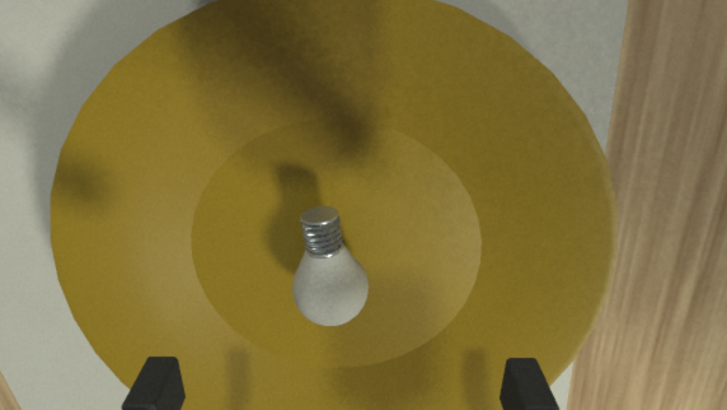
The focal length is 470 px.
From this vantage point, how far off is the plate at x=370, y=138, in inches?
Around 6.6 in.
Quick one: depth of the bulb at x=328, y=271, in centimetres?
Close to 16.5 cm.
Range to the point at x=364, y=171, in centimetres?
17.4 cm.
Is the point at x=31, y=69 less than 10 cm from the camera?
no
